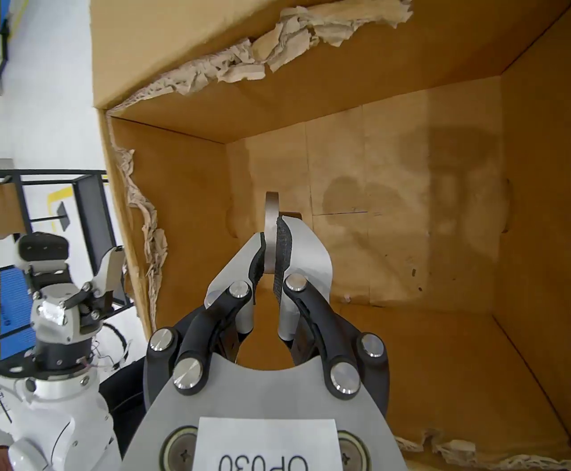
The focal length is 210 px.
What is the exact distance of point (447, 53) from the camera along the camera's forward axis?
0.422ft

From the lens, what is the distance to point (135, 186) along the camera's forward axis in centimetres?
18.8

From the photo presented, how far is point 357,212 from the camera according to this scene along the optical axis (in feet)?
0.78

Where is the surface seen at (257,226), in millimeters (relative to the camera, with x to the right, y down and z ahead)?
(-25, 4, 300)

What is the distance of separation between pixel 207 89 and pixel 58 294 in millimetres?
272

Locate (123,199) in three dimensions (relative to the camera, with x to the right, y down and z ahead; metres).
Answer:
(-0.132, -0.021, 0.185)

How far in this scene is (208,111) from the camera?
18.5 cm

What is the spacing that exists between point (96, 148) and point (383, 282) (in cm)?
220.6

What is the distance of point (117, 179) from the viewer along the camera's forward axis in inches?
7.14

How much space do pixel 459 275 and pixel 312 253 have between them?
200 mm

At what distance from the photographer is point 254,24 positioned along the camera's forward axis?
10.0cm

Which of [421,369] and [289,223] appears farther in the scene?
[421,369]

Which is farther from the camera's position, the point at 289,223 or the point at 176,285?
the point at 176,285

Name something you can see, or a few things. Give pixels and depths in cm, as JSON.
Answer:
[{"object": "bare box floor", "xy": [423, 200], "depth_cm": 20.4}, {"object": "thin grey disc", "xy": [270, 209], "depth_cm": 12.4}]

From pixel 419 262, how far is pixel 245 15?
248mm

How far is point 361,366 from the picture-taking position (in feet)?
0.20

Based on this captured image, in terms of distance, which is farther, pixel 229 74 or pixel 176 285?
pixel 176 285

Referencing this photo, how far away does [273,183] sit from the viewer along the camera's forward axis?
27.8cm
